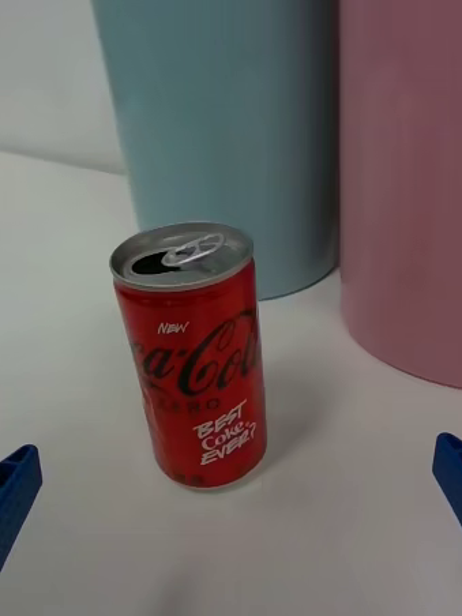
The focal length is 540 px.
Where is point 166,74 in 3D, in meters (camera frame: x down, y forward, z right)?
(-0.125, 0.284, -0.034)

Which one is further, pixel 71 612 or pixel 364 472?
pixel 364 472

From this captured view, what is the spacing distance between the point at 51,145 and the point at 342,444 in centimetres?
57.3

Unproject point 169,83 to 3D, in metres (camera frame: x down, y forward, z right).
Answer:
(-0.121, 0.287, -0.033)

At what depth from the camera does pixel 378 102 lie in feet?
0.76

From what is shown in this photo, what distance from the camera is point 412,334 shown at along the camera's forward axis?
27.1 cm

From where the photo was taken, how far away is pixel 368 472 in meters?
0.23

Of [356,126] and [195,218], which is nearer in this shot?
[356,126]

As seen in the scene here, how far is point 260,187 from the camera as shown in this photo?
1.032ft

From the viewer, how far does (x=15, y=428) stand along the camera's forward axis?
27.2cm

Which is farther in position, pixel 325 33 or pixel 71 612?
pixel 325 33

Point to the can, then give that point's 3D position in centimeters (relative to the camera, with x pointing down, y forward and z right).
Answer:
(194,350), at (1.5, 18.6, -1.3)

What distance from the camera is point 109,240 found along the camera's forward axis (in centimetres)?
45.8

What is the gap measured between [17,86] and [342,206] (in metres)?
0.54

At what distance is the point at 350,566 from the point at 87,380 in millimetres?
171

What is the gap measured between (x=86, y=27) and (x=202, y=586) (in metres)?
0.53

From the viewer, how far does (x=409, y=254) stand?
0.826ft

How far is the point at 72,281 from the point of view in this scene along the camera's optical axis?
1.320 ft
